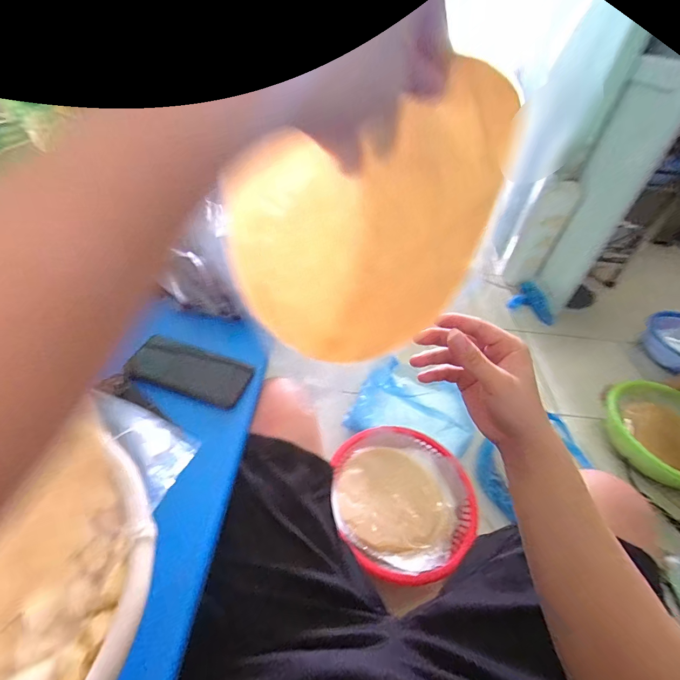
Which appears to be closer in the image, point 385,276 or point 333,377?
point 385,276

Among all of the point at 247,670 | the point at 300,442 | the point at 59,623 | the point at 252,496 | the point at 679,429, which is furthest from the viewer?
the point at 679,429

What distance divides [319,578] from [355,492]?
15.49 inches

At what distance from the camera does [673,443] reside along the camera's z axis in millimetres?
1080

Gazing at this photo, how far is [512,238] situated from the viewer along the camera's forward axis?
1.780 metres

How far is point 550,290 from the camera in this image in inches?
67.02

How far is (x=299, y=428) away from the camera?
0.494 meters

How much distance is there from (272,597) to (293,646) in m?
0.047

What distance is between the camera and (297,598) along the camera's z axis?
382 millimetres

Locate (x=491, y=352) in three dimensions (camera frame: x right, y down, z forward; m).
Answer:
(0.148, 0.012, 0.345)

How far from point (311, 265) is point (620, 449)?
120.7cm

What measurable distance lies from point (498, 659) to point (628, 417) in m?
1.072

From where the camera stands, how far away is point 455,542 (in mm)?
769

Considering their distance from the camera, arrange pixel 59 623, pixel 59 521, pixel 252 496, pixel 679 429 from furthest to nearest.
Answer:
pixel 679 429, pixel 252 496, pixel 59 521, pixel 59 623

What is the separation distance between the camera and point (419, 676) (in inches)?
13.20

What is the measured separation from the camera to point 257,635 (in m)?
0.359

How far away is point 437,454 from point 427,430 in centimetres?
8.7

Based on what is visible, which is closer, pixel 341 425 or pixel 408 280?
pixel 408 280

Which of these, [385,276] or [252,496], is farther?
[252,496]

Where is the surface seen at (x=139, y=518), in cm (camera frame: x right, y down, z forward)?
(-15.8, 14.1, 27.9)

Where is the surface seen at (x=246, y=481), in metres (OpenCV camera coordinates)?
(-0.112, 0.170, 0.427)

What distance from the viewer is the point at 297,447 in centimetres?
47.5

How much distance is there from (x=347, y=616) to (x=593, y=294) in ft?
5.254
